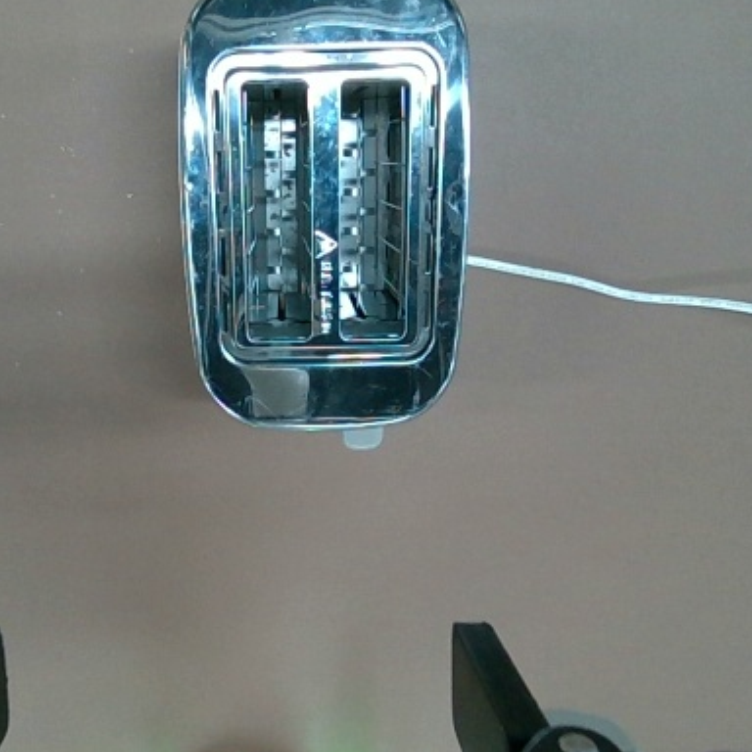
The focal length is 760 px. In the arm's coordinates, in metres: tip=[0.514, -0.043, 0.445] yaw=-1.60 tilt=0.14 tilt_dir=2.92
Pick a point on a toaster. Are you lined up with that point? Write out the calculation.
Toaster: pixel (324, 194)
Spot straight below the gripper: (267, 347)
Offset right in the image ≈ 0.032 m
Offset up in the image ≈ 0.084 m
Image right, in the arm's axes = (cos(yaw), sin(yaw)) = (cos(-1.60), sin(-1.60)) = (-0.029, -1.000)
Image up, in the arm's axes = (-sin(yaw), cos(yaw)) = (1.000, -0.029)
Move = offset right × image right + offset up × image up = 0.032 × (-0.029, -1.000) + 0.084 × (1.000, -0.029) = (0.083, -0.034) m
Goal = tip + move = (0.514, -0.043) + (0.083, -0.034) = (0.597, -0.077) m
Distance to move = √(0.083² + (-0.034)²) = 0.090 m
Lined up (within 0.02 m)? 0.090 ≥ 0.02, so no
